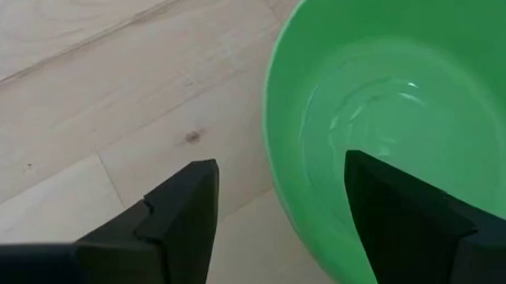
(1) What's the distance between the gripper's fingertips and the plain bright green plastic bowl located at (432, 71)?
Solution: 92 mm
